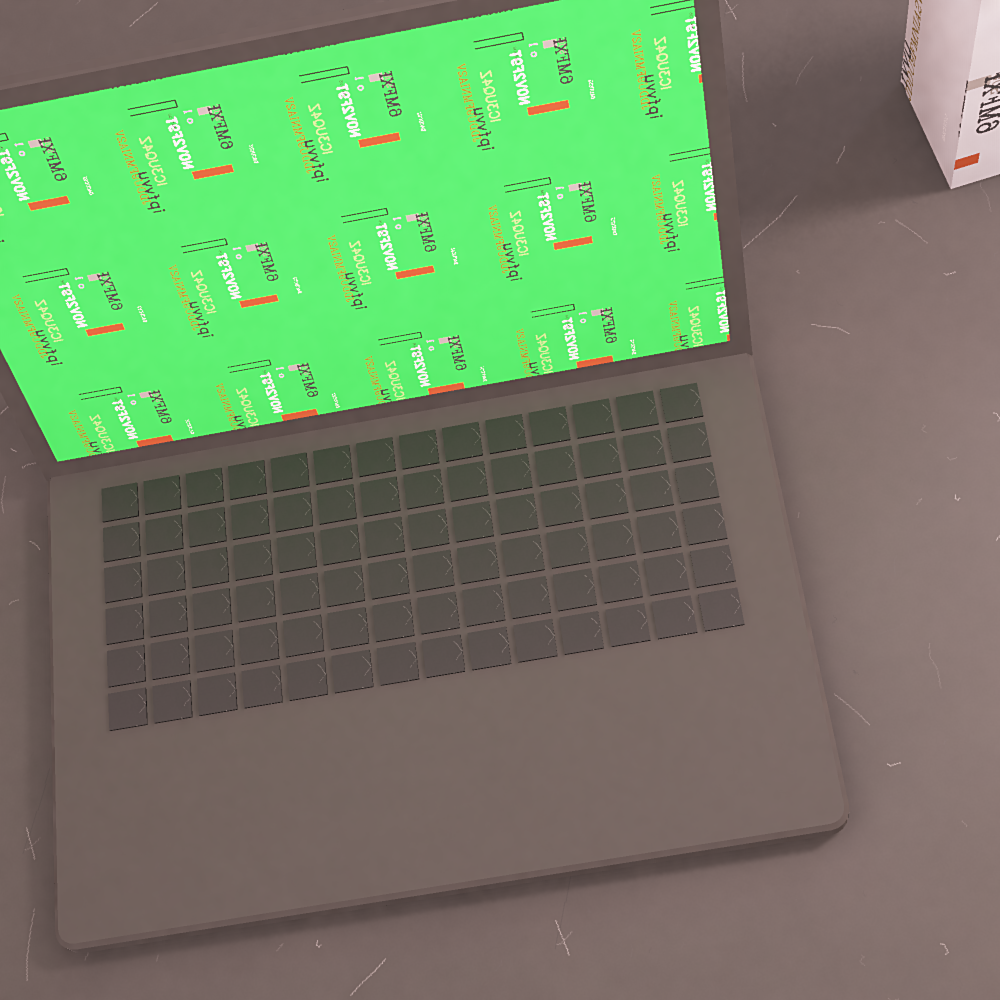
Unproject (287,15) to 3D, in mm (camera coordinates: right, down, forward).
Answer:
(-106, -242, 881)

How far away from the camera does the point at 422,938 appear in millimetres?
684

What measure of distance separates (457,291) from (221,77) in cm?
13.4

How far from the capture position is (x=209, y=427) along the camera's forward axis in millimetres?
762

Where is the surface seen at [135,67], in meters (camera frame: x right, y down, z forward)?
(-0.131, -0.156, 0.635)

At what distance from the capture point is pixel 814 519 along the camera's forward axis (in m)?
0.732

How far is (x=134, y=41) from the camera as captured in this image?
0.888 meters

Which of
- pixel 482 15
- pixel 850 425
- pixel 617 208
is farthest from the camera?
pixel 850 425

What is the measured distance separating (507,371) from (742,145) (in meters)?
0.165

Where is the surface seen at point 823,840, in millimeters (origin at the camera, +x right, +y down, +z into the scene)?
(124, 131, 677)

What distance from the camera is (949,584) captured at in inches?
28.04

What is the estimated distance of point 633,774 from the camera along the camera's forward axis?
0.686m

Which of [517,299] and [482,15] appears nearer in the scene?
[482,15]

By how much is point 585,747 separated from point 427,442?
0.500 feet

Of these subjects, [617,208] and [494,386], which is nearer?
[617,208]

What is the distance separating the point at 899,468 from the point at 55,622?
1.188ft

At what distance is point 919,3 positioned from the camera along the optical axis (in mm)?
749

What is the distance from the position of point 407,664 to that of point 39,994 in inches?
7.65

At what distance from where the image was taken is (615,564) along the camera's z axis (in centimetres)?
72.2

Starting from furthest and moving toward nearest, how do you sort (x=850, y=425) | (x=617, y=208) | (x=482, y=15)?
(x=850, y=425)
(x=617, y=208)
(x=482, y=15)

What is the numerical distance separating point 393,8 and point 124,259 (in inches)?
6.00

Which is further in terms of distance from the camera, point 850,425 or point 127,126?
point 850,425

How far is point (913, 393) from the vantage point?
749mm
